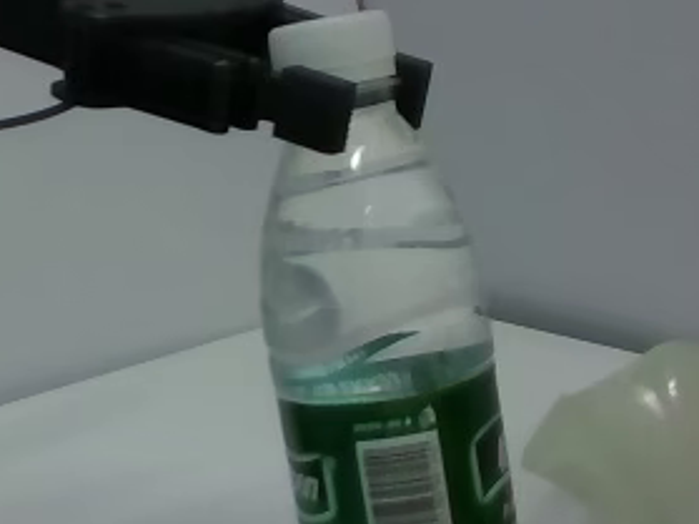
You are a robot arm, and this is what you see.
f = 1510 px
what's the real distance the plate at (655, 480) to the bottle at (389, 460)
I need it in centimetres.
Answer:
17.5 centimetres.
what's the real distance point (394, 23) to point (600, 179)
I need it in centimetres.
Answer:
20.3 centimetres.
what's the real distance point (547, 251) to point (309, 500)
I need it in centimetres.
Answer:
47.5 centimetres.
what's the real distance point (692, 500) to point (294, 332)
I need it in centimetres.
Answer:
20.2 centimetres.
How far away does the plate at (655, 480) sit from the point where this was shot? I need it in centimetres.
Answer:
54.3 centimetres.
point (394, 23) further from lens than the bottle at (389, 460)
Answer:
Yep.
